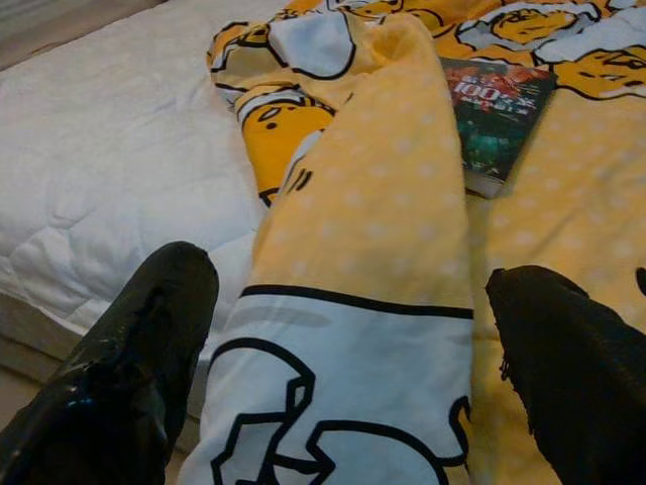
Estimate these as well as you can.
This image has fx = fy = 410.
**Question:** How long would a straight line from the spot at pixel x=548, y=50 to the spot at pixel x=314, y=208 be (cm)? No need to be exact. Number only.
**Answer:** 40

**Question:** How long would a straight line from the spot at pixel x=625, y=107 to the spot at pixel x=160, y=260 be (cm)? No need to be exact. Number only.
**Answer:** 40

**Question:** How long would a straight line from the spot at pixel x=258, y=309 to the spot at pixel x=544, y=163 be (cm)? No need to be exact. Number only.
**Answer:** 24

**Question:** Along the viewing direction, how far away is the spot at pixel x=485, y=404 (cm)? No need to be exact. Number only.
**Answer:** 22

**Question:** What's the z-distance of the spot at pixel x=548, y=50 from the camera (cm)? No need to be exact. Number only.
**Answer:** 47

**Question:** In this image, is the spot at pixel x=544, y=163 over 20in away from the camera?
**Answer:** no

